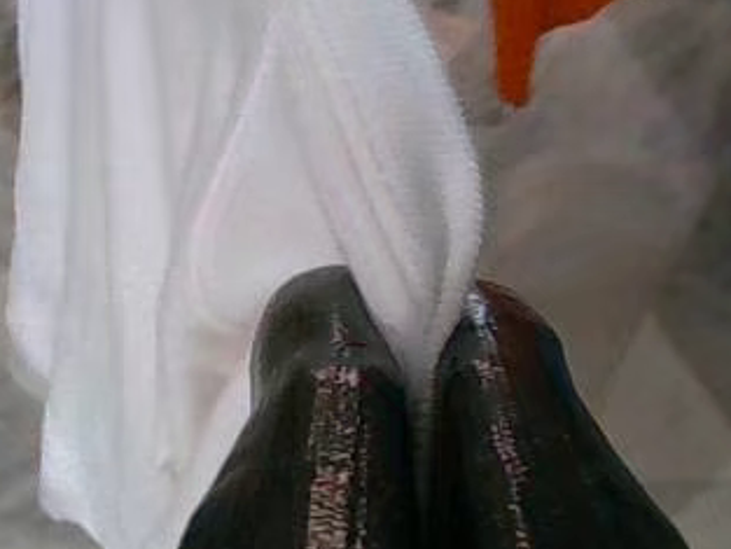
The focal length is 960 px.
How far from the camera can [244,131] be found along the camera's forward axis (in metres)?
0.141

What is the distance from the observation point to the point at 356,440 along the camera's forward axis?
0.216ft

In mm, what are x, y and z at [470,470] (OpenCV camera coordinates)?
(7, 14, 67)

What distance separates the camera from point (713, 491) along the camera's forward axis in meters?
0.819

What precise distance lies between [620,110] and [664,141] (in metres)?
0.056

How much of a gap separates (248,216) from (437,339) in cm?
6.7

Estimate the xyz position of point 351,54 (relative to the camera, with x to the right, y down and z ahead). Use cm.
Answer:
(-0.1, -2.3, 9.9)

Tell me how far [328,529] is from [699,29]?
3.540ft

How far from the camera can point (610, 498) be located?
0.211 feet

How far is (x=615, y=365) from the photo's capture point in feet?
2.826

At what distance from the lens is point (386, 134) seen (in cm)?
8.7

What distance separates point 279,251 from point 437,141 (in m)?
0.051

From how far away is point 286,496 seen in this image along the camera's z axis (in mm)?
62

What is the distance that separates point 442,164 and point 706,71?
101.1 cm

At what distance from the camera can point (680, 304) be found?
0.886 metres

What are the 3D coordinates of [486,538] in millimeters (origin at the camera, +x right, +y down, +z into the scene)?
(8, 17, 63)

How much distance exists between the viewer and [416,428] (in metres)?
0.073

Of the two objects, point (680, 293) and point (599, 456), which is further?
point (680, 293)
